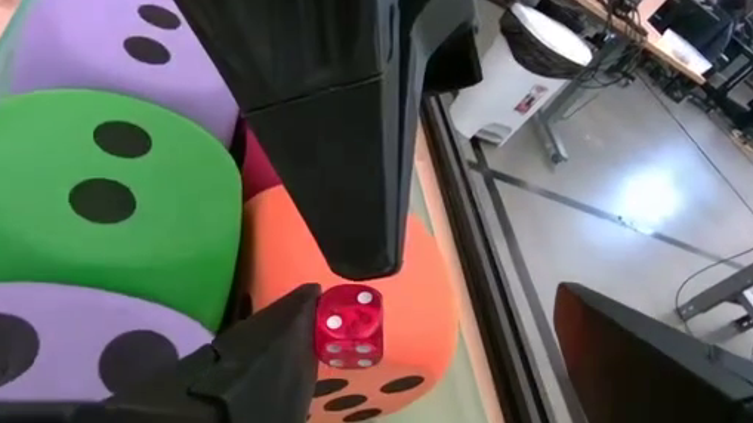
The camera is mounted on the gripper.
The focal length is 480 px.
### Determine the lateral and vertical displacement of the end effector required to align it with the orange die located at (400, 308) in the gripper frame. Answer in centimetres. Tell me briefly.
You'd move 0.8 centimetres left and 3.0 centimetres down.

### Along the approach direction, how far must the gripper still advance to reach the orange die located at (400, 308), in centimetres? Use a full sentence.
Only counting the approach direction, the orange die located at (400, 308) is forward of the fingertip plane by 5.1 centimetres.

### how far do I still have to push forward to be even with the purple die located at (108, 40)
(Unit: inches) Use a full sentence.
In the pointing direction, the distance still to close between the jaws and the purple die located at (108, 40) is 3.6 inches.

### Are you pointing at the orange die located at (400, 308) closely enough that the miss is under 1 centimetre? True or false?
False

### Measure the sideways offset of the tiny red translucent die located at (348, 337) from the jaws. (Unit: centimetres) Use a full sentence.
The lateral shift required before the jaws line up with the tiny red translucent die located at (348, 337) is 2.0 centimetres left.

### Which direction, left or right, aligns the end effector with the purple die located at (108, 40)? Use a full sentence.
The side of the gripper that the purple die located at (108, 40) is on is the left.

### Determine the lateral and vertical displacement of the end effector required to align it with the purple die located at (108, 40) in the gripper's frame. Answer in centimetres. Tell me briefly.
Shift 11.6 centimetres left and 5.8 centimetres up.

